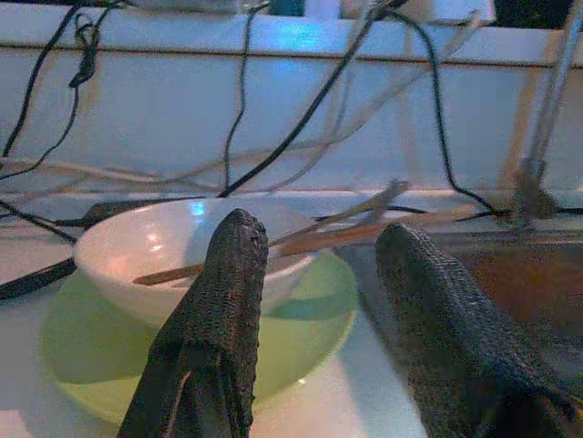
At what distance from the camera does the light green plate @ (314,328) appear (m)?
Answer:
0.262 metres.
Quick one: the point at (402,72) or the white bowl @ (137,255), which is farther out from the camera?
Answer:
The point at (402,72).
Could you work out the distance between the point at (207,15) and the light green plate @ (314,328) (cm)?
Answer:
32.7 centimetres.
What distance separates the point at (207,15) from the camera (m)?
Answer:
0.376 metres.
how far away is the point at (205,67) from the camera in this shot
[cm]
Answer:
39.7 centimetres.
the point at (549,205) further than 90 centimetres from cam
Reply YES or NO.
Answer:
NO.
